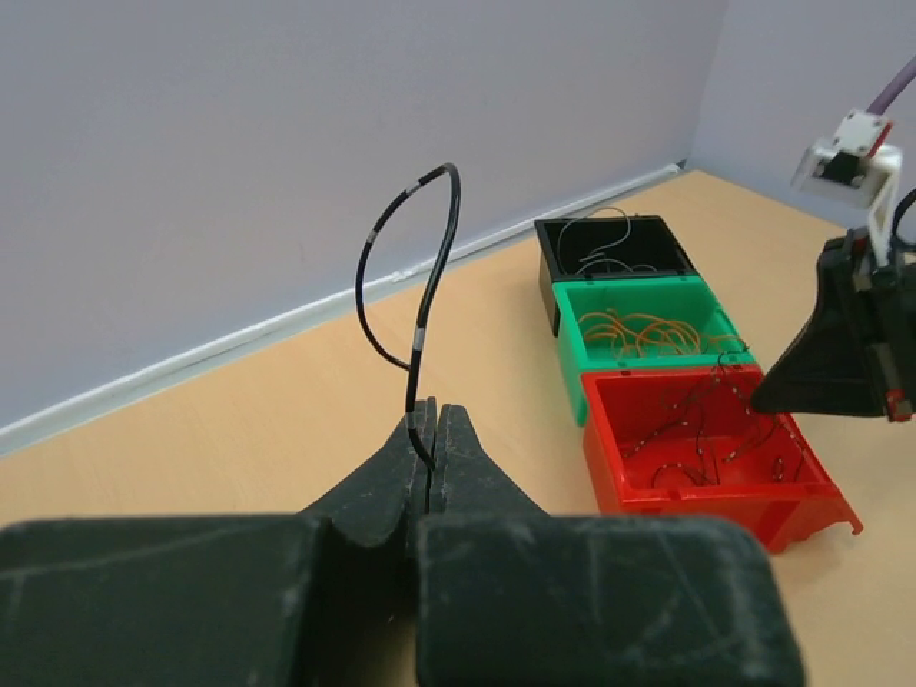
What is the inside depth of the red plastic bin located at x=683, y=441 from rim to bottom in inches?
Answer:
about 3.0 in
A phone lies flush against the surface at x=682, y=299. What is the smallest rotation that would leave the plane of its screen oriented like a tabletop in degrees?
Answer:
about 85°
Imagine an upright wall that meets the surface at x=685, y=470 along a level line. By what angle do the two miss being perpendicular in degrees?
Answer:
about 3°
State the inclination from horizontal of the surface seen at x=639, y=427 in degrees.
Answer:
about 86°
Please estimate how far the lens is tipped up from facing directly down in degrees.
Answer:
about 49°
